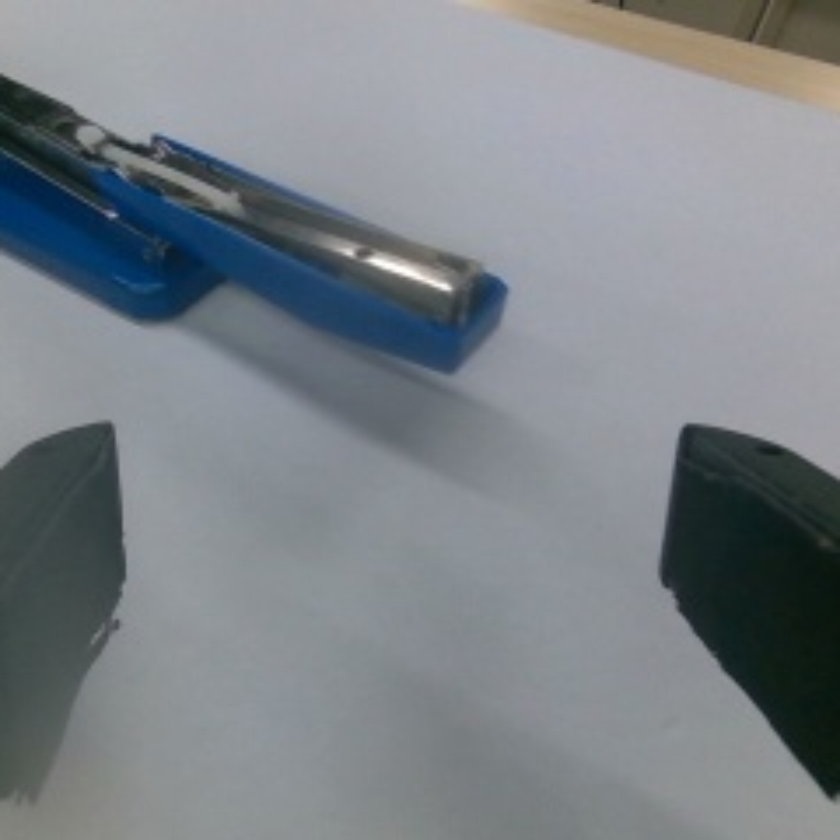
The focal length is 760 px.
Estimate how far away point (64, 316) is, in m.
0.211
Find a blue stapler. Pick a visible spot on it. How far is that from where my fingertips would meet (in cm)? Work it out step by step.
Where the fingertips would meet: pixel (384, 463), depth ≈ 11.2 cm
Blue stapler: pixel (148, 222), depth ≈ 20.3 cm
Ahead = object depth − fingertip depth = 20.3 − 11.2 = 9.1 cm
Right of the fingertips ≈ -5.6 cm
Down from the fingertips ≈ -5.9 cm
Total distance = √(ahead² + right² + down²) = √(9.1² + (-5.6)² + (-5.9)²) = 12.2 cm
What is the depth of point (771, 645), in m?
0.078
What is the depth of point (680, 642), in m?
0.152
